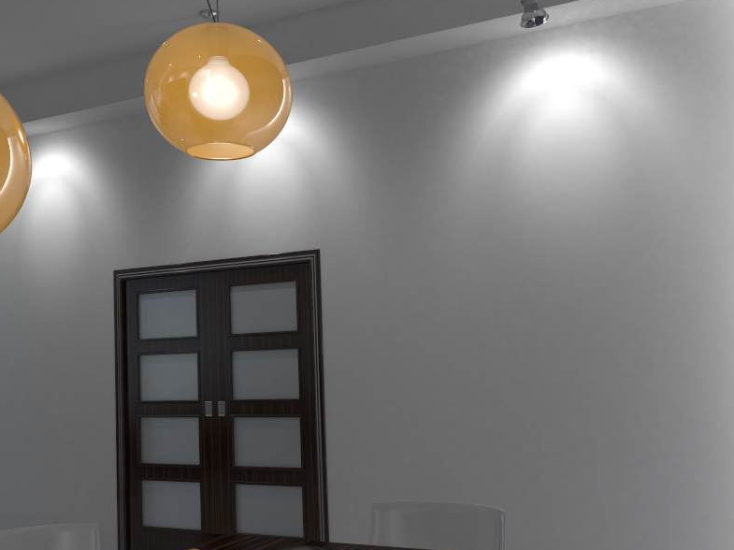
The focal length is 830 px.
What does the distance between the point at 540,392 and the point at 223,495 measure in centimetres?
234

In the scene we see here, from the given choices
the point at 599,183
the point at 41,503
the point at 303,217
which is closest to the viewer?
the point at 599,183

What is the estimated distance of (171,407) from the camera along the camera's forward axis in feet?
19.3

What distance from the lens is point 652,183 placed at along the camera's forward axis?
4.52 meters

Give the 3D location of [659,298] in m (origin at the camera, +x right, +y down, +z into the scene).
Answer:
(1.57, 0.13, 4.46)

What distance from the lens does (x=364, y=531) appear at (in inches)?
202

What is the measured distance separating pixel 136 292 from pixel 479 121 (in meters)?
2.81

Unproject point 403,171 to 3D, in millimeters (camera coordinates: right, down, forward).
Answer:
(227, -642, 5185)

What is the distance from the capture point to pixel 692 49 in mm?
4481

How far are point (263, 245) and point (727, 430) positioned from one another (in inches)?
121

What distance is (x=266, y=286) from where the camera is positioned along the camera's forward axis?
5618mm

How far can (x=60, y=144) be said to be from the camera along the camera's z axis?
6.52 metres

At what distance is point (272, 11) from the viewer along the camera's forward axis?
17.0ft

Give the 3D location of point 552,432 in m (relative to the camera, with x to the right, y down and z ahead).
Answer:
(1.04, 0.89, 4.65)

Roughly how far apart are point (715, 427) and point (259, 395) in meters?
2.85

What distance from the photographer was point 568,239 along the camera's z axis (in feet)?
15.4

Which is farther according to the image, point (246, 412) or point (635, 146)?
point (246, 412)

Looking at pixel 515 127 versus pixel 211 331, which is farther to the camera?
pixel 211 331

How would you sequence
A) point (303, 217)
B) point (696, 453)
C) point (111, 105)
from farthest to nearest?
1. point (111, 105)
2. point (303, 217)
3. point (696, 453)

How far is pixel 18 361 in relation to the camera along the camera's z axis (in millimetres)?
6559

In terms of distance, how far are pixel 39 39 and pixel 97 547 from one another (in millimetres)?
3836

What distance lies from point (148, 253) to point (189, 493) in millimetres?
1750

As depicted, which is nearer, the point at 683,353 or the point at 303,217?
the point at 683,353
